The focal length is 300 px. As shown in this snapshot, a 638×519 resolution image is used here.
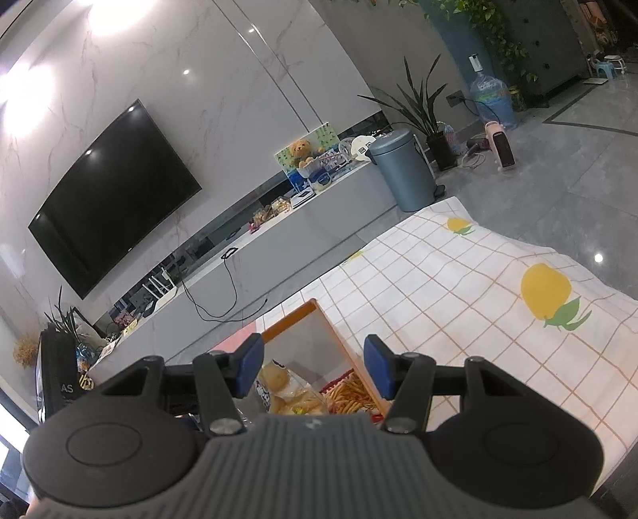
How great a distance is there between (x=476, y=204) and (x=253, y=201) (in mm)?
1248

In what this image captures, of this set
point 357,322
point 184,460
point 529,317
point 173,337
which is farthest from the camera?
point 173,337

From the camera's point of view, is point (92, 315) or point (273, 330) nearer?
point (273, 330)

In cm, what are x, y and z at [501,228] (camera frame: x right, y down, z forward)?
(71.7, -15.4, 99.0)

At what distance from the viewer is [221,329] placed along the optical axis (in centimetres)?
166.0

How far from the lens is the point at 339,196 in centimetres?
155.6

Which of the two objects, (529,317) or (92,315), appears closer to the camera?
(529,317)

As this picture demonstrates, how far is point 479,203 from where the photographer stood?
1192 millimetres

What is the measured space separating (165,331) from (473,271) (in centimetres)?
176.0

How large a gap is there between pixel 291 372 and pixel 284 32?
1.859m

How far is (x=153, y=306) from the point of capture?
168.9 cm

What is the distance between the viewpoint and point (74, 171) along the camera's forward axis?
130.8cm

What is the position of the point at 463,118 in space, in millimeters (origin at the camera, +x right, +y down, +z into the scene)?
(1072, -1090, 1784)

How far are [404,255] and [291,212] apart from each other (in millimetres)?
1118

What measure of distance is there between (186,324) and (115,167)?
104.1 centimetres

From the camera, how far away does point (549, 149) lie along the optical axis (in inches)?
45.16

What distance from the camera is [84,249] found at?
4.938 feet

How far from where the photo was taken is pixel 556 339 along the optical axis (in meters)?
0.228

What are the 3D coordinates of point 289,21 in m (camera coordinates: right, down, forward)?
(-0.163, -1.487, 1.339)

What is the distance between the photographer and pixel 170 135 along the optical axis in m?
1.469

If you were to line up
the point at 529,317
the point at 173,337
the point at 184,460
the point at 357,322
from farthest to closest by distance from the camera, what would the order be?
the point at 173,337 → the point at 357,322 → the point at 529,317 → the point at 184,460

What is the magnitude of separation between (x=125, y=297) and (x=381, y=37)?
2.473 m

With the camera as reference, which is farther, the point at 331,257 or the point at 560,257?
the point at 331,257
